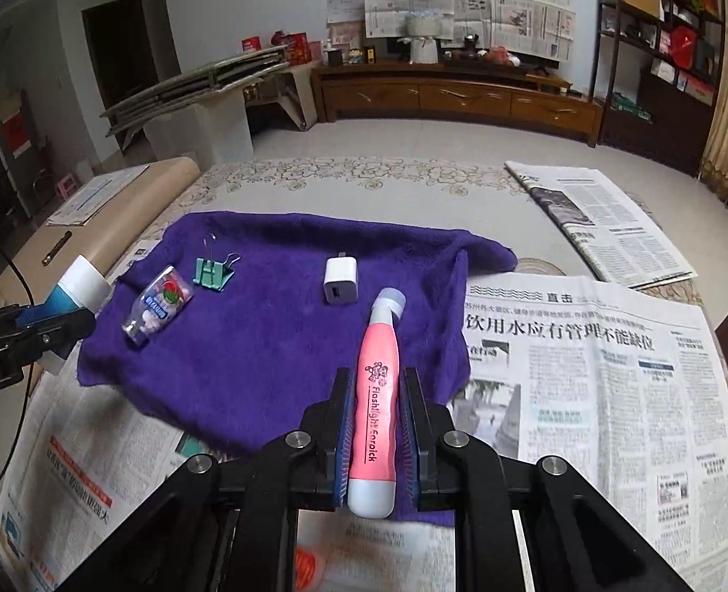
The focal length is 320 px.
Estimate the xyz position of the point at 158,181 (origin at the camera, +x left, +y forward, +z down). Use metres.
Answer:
(0.356, 0.449, -0.197)

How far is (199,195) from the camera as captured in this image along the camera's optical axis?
0.47 m

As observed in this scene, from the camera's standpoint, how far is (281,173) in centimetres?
46.7

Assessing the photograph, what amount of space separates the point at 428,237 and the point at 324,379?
5.72 inches

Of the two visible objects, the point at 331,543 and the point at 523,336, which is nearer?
the point at 331,543

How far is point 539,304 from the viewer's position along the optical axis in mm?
247

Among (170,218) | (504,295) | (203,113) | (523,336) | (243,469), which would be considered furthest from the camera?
(203,113)

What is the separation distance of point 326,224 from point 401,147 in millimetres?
1388

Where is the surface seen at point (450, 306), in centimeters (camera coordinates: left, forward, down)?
(-5.9, 21.7, 0.7)

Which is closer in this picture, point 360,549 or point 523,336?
point 360,549

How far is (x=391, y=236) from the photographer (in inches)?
11.02

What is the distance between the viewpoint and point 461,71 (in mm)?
1447

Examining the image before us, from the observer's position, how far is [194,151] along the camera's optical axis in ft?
4.33

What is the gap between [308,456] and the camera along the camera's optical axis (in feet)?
0.23

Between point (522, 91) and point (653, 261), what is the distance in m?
1.72

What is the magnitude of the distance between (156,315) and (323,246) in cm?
17.6

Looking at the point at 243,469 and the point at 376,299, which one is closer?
the point at 243,469

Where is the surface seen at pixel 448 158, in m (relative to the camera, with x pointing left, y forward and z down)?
(-0.387, 1.367, -0.641)

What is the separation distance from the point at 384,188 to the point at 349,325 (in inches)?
8.77

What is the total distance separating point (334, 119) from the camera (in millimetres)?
1865

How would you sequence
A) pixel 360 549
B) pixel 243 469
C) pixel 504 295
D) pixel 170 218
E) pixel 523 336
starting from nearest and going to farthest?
pixel 243 469, pixel 360 549, pixel 523 336, pixel 504 295, pixel 170 218

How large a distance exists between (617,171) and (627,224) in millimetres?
1529

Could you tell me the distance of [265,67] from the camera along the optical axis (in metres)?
1.26
